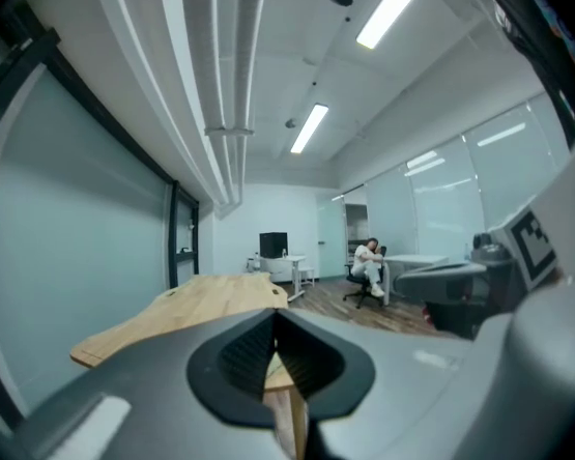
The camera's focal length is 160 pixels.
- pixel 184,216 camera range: 83.8 inches
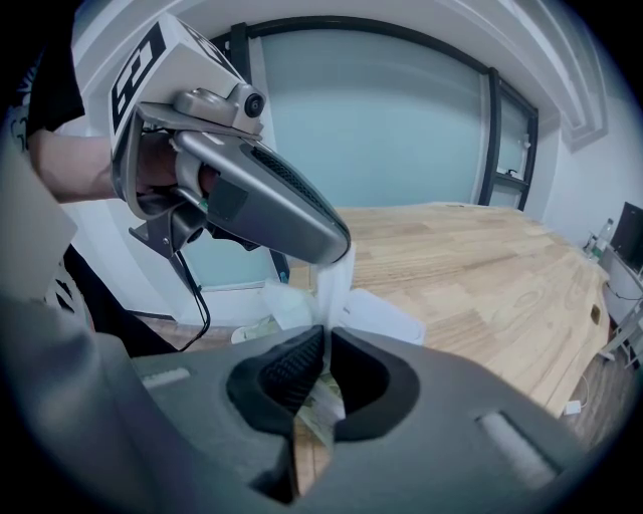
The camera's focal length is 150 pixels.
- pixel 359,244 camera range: 13.8 inches
